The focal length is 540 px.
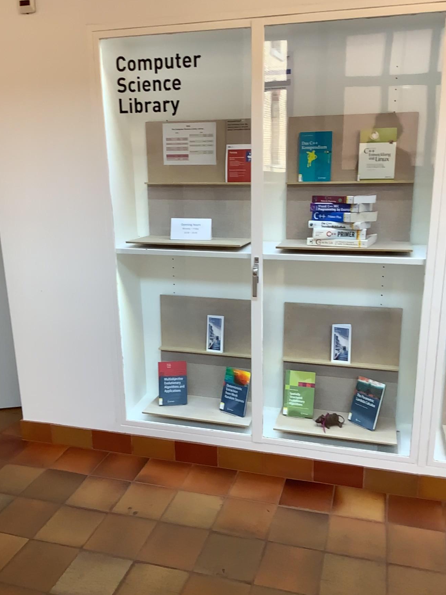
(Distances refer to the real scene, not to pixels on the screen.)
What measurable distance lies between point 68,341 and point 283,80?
1747mm

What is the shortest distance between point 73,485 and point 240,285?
1346 millimetres

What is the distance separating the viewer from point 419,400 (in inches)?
98.4

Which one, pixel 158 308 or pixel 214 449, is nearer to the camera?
pixel 214 449

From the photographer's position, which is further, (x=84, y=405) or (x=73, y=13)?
(x=84, y=405)

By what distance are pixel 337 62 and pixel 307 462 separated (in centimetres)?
196

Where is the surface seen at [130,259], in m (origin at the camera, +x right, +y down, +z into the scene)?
(-0.52, -0.21, 3.05)

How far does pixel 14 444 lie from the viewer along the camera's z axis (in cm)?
312

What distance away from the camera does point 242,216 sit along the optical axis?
2.85 meters

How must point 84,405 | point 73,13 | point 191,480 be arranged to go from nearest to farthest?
point 73,13
point 191,480
point 84,405

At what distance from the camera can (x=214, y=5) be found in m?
2.31

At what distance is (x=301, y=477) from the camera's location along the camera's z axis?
2764mm

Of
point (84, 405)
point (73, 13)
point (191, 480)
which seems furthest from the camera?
point (84, 405)

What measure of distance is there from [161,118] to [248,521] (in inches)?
81.0

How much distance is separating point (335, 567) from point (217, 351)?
130 centimetres

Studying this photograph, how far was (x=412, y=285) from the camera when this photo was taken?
2.76 m

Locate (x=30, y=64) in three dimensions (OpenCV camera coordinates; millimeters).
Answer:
(-929, -1121, 2621)

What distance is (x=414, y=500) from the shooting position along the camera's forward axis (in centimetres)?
261

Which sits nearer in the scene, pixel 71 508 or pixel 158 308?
pixel 71 508

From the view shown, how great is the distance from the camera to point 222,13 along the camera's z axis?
2302 millimetres

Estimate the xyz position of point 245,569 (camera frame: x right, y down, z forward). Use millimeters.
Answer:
(89, 1078, 2161)

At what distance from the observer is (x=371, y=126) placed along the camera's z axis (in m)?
2.60

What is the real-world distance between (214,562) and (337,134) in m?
2.01
